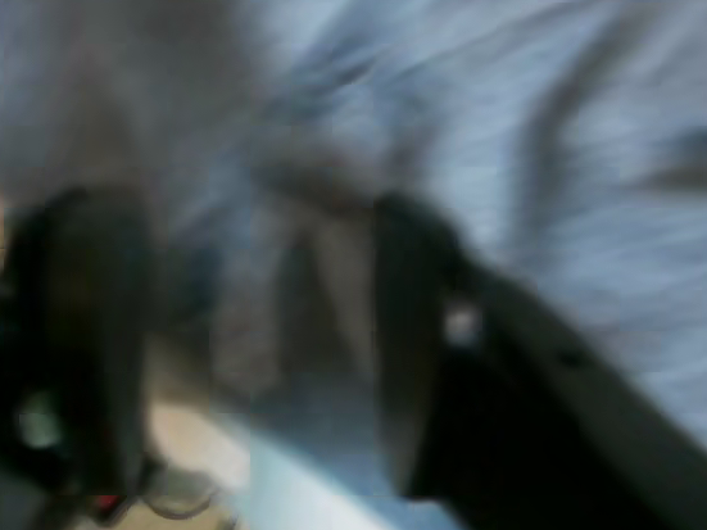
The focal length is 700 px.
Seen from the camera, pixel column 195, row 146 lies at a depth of 7.1 in.
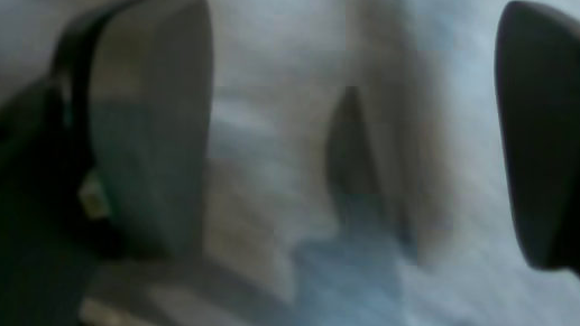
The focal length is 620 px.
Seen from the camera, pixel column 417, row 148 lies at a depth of 7.9 in.
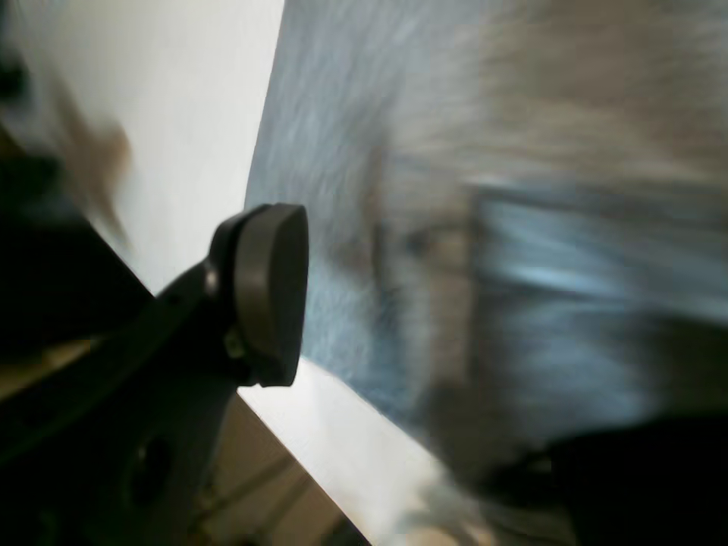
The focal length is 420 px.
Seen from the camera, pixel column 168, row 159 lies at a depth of 12.3 in.
